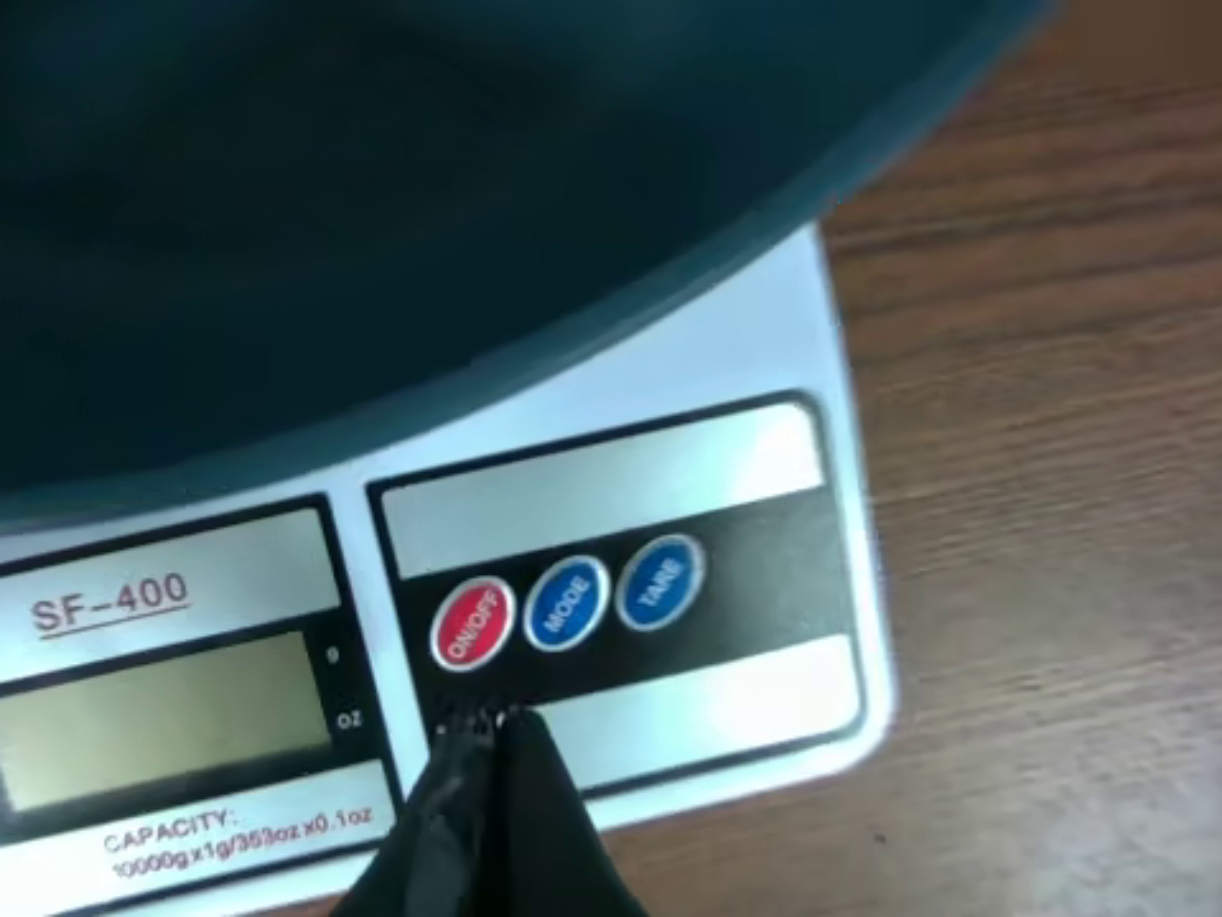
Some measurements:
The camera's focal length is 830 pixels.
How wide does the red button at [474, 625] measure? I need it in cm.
roughly 1.0 centimeters

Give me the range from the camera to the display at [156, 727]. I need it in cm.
roughly 12.3 centimeters

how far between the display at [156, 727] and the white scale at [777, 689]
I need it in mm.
roughly 95 millimeters

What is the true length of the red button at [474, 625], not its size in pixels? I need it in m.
roughly 0.016 meters

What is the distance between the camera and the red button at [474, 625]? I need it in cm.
roughly 12.4 centimeters

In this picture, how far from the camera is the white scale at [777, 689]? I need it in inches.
roughly 5.1 inches

